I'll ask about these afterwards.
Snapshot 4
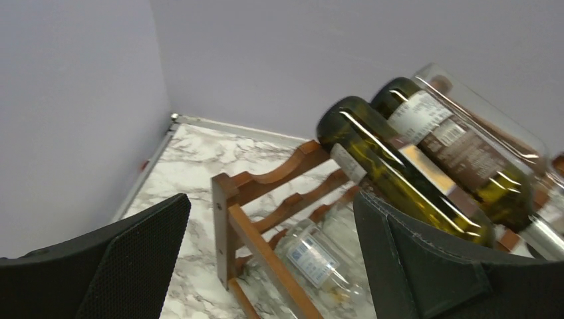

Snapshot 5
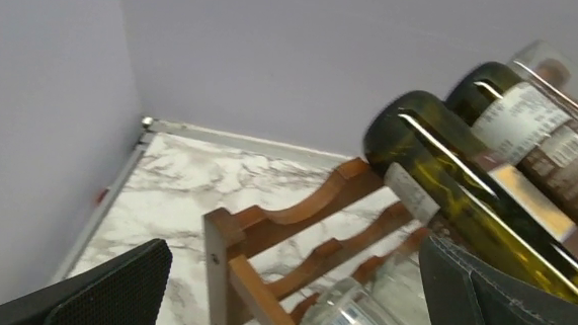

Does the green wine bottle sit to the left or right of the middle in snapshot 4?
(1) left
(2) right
2

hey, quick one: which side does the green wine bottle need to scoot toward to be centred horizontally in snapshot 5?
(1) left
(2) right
1

